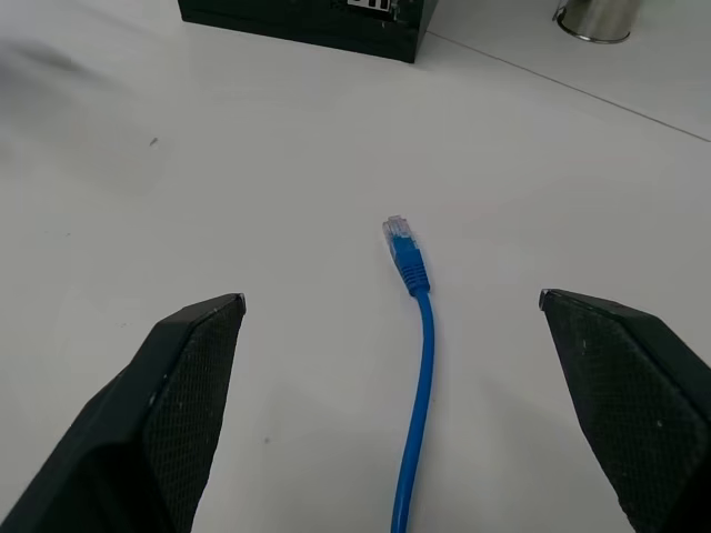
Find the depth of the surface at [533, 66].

It's roughly 0.326 metres from the lens.

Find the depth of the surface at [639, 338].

It's roughly 0.071 metres from the lens.

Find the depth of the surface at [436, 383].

It's roughly 0.157 metres from the lens.

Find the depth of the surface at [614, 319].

It's roughly 0.076 metres from the lens.

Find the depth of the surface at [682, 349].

It's roughly 0.069 metres from the lens.

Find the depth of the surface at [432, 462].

It's roughly 0.139 metres from the lens.

